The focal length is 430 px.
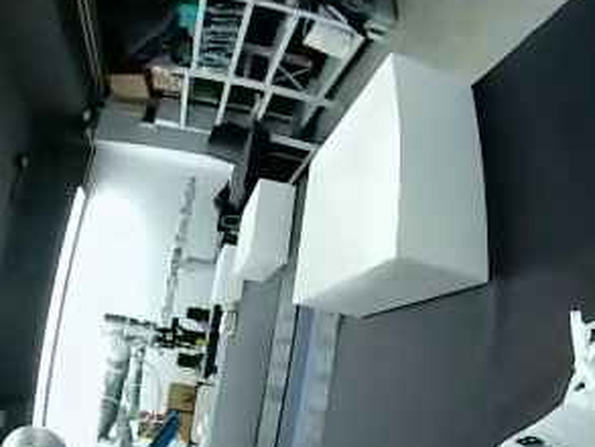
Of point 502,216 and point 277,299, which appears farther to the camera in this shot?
point 277,299

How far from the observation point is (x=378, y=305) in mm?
689

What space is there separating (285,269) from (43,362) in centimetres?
384.1

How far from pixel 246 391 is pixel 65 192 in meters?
3.887

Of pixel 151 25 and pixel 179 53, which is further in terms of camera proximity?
pixel 179 53

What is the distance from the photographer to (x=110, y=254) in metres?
4.437

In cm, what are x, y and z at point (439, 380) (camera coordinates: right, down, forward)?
(19.9, 20.1, 52.8)

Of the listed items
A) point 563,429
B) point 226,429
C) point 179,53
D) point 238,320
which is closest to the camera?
point 563,429

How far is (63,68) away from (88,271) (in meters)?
2.315

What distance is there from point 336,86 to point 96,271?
322.7 centimetres

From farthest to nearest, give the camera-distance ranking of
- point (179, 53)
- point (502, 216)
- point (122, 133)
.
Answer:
point (122, 133), point (179, 53), point (502, 216)

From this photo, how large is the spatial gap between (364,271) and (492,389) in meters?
0.211

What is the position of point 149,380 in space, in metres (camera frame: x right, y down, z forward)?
(-1.517, 1.596, 3.974)

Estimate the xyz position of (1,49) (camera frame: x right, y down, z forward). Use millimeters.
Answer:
(-2739, -1936, 3249)

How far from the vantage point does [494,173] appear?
52.3 cm

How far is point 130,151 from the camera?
4.834 m

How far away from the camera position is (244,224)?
5.791ft

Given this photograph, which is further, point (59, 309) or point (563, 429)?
point (59, 309)

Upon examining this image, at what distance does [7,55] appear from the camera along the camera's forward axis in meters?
3.416

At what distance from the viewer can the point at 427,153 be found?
0.513m

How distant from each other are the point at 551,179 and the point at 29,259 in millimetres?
4979

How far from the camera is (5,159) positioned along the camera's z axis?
12.799 ft

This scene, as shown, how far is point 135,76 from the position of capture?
4.339 meters
